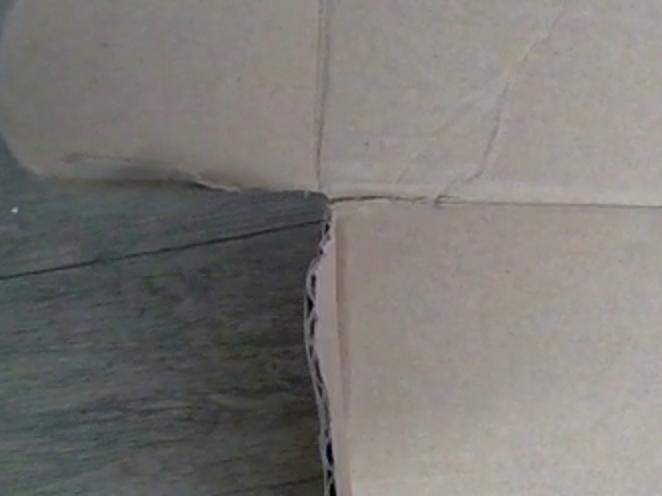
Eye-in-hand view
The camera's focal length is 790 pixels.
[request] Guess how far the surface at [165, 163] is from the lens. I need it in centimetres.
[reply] approximately 21.7 centimetres
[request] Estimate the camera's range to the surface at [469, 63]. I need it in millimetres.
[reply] approximately 232 millimetres
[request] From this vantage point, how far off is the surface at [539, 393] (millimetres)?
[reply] approximately 219 millimetres
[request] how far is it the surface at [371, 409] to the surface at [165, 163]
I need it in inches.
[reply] approximately 3.4 inches
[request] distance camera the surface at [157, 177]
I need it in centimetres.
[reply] approximately 21.8 centimetres
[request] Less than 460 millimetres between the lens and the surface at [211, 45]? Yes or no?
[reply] yes
